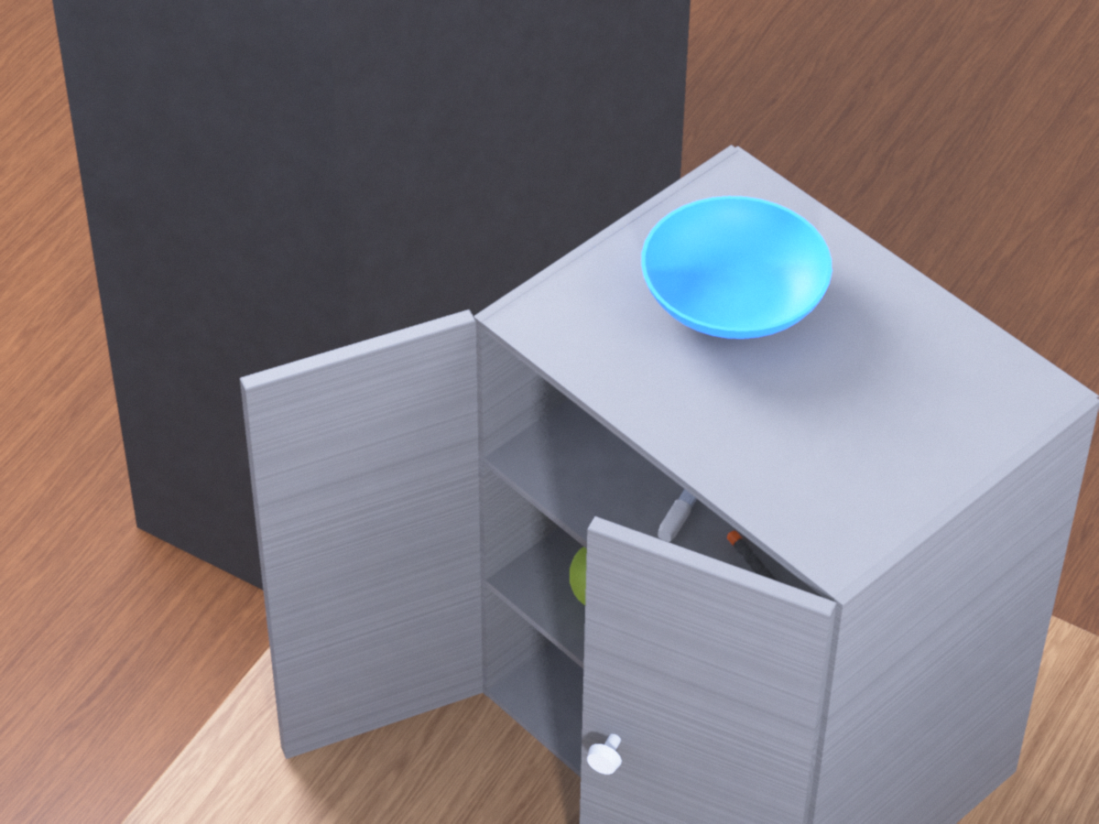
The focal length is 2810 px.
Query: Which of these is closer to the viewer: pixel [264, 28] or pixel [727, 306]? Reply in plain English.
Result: Pretty sure it's pixel [727, 306].
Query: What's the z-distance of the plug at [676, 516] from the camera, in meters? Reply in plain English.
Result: 2.30 m, roughly.
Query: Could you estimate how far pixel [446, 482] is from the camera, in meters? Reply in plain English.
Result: I'd estimate 2.37 m.
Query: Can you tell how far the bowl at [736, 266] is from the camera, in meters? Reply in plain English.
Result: It's about 2.27 m away.
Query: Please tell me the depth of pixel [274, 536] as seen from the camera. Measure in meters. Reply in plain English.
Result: About 2.32 m.
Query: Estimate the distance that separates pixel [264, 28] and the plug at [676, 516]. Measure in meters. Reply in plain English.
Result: Around 0.95 m, point to point.
